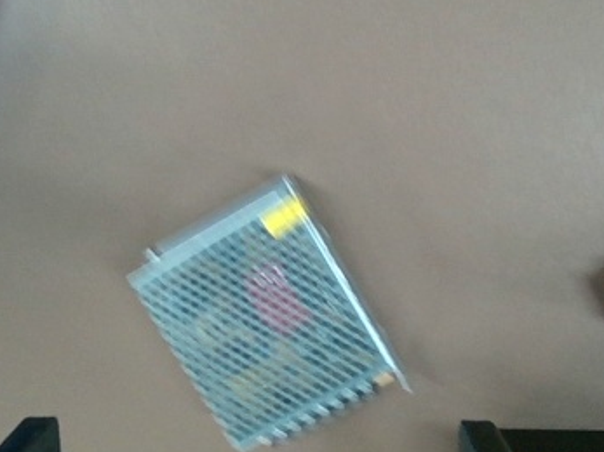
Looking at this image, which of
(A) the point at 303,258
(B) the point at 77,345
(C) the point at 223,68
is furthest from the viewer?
(B) the point at 77,345

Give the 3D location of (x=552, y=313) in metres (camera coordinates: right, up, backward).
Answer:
(0.141, -0.049, -0.380)

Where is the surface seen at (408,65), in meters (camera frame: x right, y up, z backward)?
(0.057, 0.087, -0.360)

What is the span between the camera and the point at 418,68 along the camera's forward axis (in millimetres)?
360

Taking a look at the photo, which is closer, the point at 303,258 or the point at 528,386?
the point at 303,258

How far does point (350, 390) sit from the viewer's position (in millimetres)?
353

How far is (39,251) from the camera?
39.1 centimetres

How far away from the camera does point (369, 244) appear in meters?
0.38

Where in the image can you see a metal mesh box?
(265, 338)

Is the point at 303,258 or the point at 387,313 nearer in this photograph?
the point at 303,258

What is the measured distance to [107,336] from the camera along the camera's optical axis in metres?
0.40

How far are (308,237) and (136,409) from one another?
0.16 metres

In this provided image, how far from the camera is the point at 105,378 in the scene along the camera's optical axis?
1.321ft

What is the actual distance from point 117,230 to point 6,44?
0.12 meters

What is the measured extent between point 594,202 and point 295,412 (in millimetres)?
198

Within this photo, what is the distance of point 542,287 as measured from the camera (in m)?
0.38

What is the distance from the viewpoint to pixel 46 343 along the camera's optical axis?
401 mm

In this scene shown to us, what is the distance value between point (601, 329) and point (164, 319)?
24.1 centimetres
